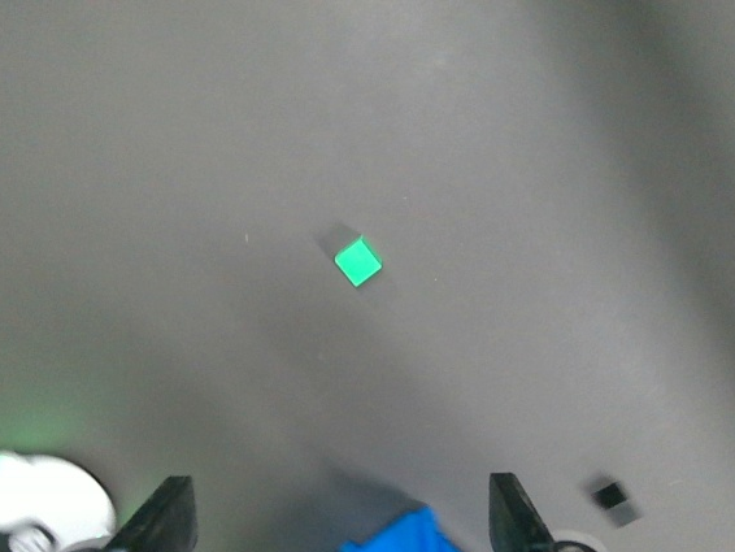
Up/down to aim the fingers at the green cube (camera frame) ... up
